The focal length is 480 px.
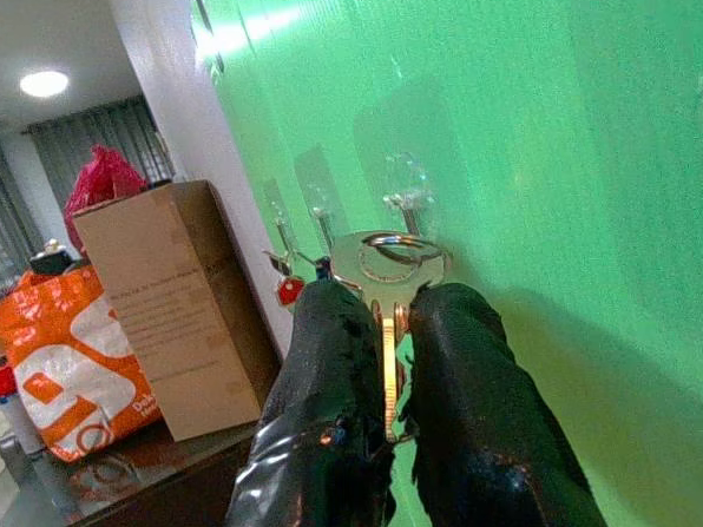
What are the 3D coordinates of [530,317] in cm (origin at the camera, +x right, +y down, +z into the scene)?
(3.7, 1.1, 9.9)

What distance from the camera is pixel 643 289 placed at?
0.237 feet

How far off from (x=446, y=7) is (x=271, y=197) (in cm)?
23.4

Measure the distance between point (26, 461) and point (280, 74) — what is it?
1047 millimetres

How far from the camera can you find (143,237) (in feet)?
2.352

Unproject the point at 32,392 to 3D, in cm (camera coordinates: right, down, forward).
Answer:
(-54.8, 22.1, 81.6)

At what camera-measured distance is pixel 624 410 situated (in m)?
0.084

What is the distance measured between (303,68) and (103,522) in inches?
29.57

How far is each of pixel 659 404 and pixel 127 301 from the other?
774 mm

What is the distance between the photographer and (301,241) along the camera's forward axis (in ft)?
0.882

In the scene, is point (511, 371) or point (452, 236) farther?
point (452, 236)

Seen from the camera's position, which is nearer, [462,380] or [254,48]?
[462,380]

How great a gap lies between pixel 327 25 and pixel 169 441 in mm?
797

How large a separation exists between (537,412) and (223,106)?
0.372m

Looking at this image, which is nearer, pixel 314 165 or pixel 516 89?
pixel 516 89

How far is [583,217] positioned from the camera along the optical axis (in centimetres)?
7.7

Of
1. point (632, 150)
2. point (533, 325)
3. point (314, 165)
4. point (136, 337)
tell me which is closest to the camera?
point (632, 150)

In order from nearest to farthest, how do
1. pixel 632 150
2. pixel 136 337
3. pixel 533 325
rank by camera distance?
pixel 632 150 → pixel 533 325 → pixel 136 337

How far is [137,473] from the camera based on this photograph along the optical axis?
28.92 inches

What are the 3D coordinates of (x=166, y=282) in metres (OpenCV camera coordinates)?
(-0.281, 0.029, 0.723)

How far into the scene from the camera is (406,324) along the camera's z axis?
9.7 centimetres

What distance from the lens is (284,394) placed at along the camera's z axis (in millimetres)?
67

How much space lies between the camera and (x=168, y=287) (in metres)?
0.723
